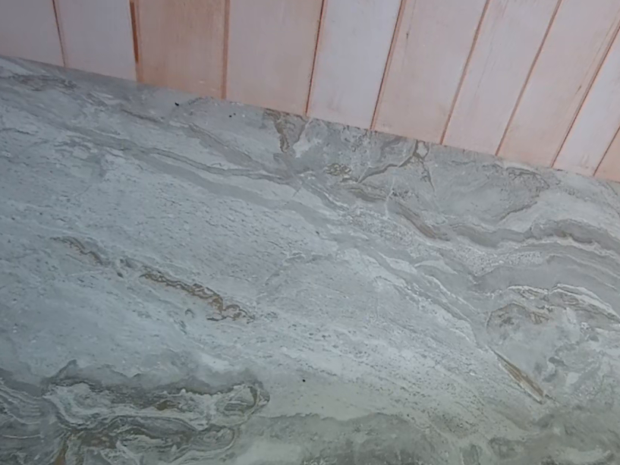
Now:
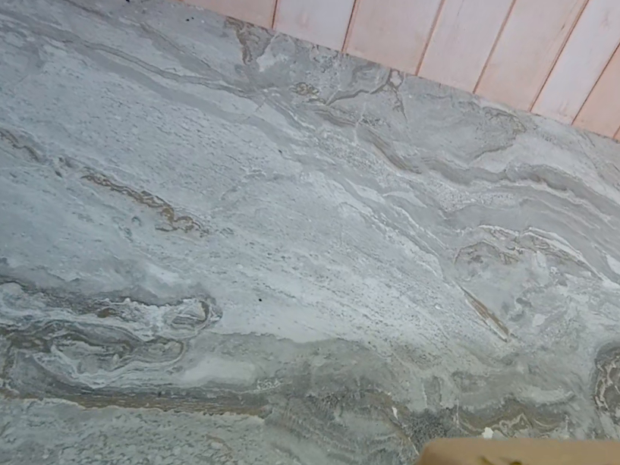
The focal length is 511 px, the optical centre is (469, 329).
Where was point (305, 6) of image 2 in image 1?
[335, 92]
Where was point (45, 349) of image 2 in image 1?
[111, 445]
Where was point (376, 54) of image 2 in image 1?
[402, 128]
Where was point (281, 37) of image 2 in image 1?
[314, 122]
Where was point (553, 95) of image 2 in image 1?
[574, 150]
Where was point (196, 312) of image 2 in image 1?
[245, 398]
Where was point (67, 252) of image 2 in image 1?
[129, 349]
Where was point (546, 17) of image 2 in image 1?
[562, 79]
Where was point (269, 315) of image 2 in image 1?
[312, 395]
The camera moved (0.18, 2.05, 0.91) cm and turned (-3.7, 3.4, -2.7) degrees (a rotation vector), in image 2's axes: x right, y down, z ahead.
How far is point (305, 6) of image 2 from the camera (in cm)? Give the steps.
In image 1: (335, 92)
Lens distortion: small, but non-square pixels can throw off triangulation
Estimated depth ≈ 45.5 cm
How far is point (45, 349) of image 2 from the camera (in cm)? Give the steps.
In image 1: (111, 445)
Lens distortion: small, but non-square pixels can throw off triangulation
Estimated depth ≈ 24.0 cm
